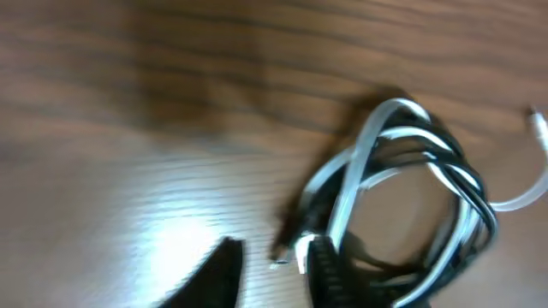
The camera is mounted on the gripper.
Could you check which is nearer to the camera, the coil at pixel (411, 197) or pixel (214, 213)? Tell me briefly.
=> Pixel (214, 213).
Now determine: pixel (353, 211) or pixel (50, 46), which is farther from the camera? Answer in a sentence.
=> Pixel (353, 211) is more distant.
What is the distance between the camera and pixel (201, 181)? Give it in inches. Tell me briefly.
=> Roughly 5.5 inches from the viewpoint.
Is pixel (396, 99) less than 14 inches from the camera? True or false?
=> true
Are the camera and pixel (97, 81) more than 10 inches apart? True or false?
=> false
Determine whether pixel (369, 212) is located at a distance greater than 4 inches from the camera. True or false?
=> true
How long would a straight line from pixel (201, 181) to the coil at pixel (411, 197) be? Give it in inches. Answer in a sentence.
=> I get 5.4 inches.
